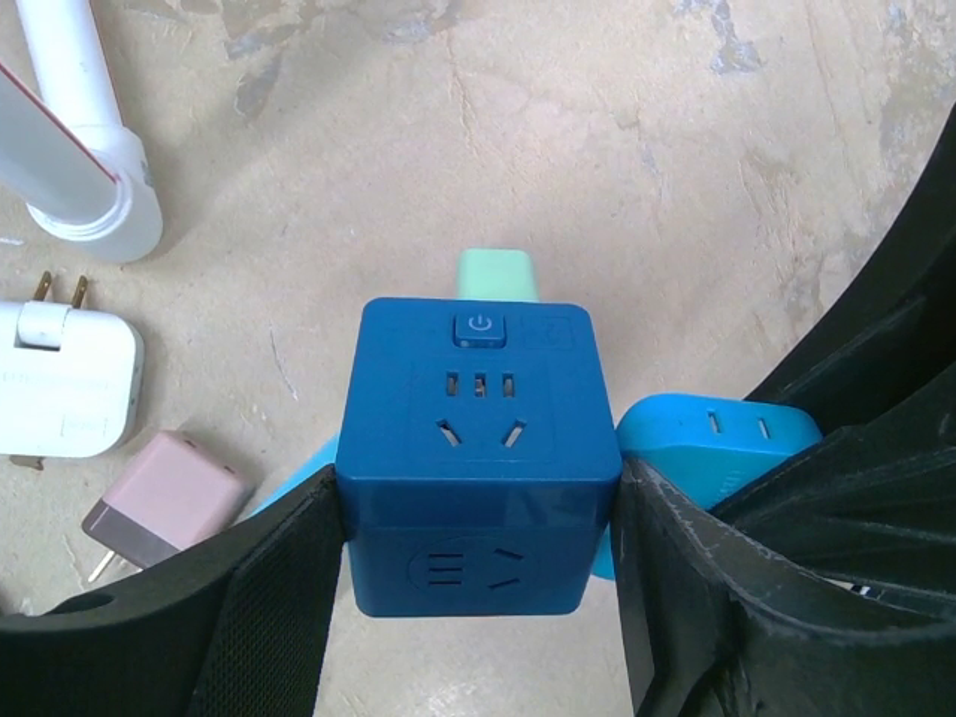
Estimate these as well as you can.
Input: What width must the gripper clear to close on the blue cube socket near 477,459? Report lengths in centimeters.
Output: 5.8 centimeters
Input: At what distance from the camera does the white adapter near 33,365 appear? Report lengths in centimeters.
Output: 23.5 centimeters
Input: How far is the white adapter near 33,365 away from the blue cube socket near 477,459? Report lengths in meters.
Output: 0.202 meters
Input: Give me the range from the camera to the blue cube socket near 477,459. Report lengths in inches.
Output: 5.1 inches
